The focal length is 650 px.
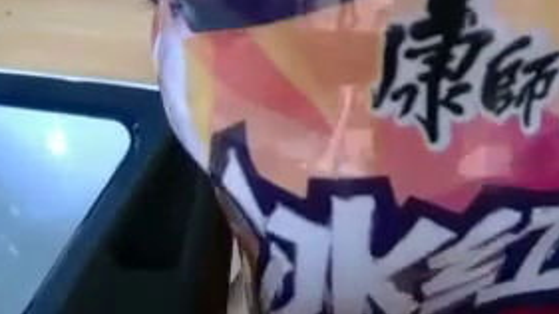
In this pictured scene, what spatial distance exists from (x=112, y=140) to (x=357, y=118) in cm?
12.2

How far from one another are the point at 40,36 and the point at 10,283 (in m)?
0.240

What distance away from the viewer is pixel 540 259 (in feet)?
0.238

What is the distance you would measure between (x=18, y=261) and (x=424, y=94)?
0.123 m

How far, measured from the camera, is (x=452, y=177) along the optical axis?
0.210 feet

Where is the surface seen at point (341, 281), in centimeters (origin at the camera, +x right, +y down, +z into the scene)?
(0.7, 1.4, 7.3)

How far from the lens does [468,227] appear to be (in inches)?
2.67

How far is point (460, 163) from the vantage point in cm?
6.3

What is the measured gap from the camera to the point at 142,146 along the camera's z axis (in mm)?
169

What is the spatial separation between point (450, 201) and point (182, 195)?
41 mm

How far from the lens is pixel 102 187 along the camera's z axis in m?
0.162

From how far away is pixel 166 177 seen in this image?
0.311 ft

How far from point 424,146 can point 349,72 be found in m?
0.011

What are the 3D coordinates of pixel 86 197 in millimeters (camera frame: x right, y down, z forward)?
(-46, 9, 162)

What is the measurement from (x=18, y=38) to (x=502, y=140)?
1.140 feet

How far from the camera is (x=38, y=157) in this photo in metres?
0.175

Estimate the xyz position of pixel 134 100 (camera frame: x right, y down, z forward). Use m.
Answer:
(-0.039, -0.016, 0.181)

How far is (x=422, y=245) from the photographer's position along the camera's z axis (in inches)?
2.72
